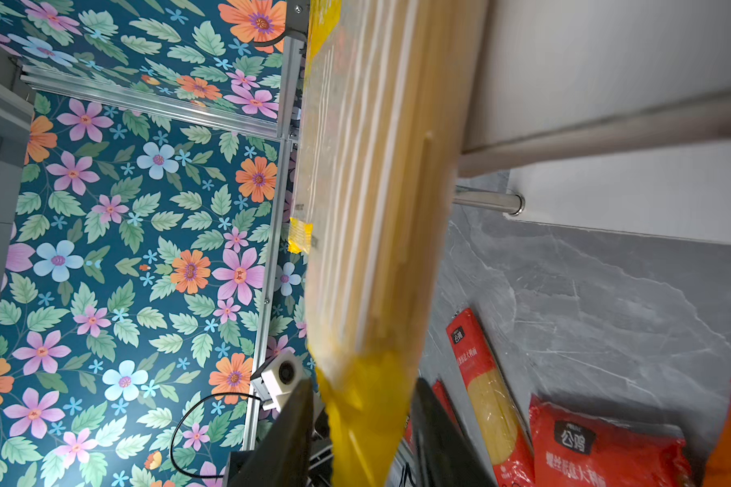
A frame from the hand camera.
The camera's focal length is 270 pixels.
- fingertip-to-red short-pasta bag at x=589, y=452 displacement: 24.6 cm to the right, 23.0 cm down, 10.2 cm forward
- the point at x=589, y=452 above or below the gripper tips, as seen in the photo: below
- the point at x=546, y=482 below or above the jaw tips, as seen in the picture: below
